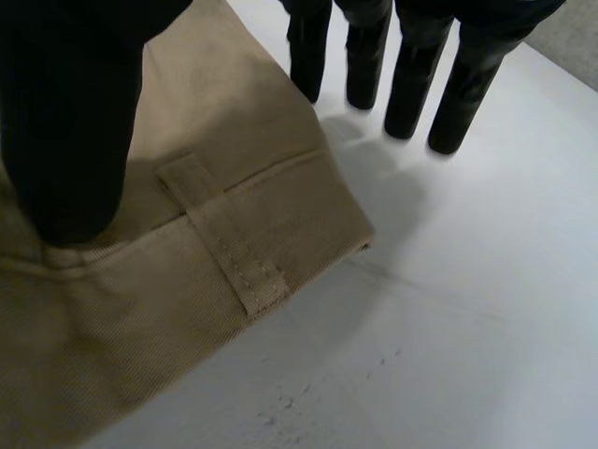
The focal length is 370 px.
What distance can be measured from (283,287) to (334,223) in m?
0.02

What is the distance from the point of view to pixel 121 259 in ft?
0.32

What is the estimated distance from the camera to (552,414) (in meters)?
0.12

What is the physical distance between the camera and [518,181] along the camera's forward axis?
0.22m

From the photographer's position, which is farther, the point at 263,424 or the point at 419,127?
the point at 419,127

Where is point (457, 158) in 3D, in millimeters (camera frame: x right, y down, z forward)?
(91, -36, 208)

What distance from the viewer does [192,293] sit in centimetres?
9.4

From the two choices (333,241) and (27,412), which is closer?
(27,412)

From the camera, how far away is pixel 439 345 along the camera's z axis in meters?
0.12

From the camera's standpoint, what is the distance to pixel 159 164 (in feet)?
0.39

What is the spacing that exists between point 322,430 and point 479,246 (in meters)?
0.11

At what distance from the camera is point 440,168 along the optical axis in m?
0.20

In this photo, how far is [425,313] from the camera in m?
0.13

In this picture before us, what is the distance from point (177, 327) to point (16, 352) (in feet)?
0.11

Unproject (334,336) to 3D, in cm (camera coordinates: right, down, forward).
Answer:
(1.2, 3.5, 11.2)

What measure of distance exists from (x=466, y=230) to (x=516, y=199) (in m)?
0.06

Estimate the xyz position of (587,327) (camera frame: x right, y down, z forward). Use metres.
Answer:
(0.124, 0.045, 0.155)

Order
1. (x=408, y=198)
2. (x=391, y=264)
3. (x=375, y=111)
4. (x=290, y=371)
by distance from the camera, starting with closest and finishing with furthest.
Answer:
(x=290, y=371) → (x=391, y=264) → (x=408, y=198) → (x=375, y=111)

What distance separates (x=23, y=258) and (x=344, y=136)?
0.14m

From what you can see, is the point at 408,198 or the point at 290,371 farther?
the point at 408,198

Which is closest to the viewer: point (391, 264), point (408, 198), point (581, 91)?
point (391, 264)

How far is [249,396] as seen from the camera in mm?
93

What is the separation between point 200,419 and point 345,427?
38 millimetres
